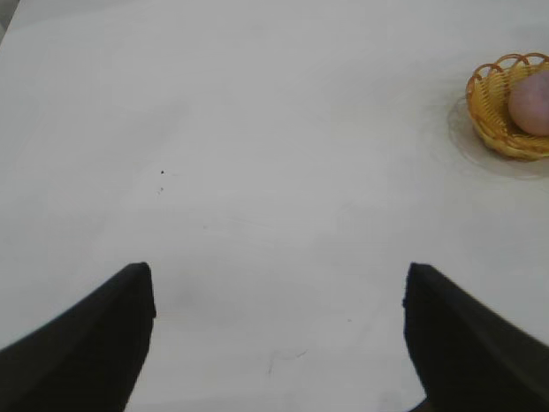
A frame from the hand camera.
Query: If I'm looking through this camera, how far away is the point at <409, 333> in cm? Digits only.
Result: 12.0
Query: If you measured straight from the point at <529, 300> to the point at <204, 365> with a ruler, what would you get in cm? Digits only.
Result: 25.4
Query: Depth-wise, which is further back, the point at <204, 365> or the point at <109, 395>?
Result: point at <204, 365>
Query: Quick one: the point at <517, 334> or the point at <529, 300>, which is farther out from the camera?
Result: point at <529, 300>
Query: Tell me how far into the scene the point at <507, 319> sits, measured from the camera. [cm] Digits only.
Result: 35.0
Query: What's the camera's distance to the point at <491, 297> in cm? Digits only.
Result: 36.0
Query: Estimate the real-world distance between the point at <507, 319> and the point at <409, 333>. [cm] Digits only.
Result: 27.5
Query: Report the point-to-point distance between the point at <109, 395> and the point at <517, 334>. [cm] Digits only.
Result: 8.2
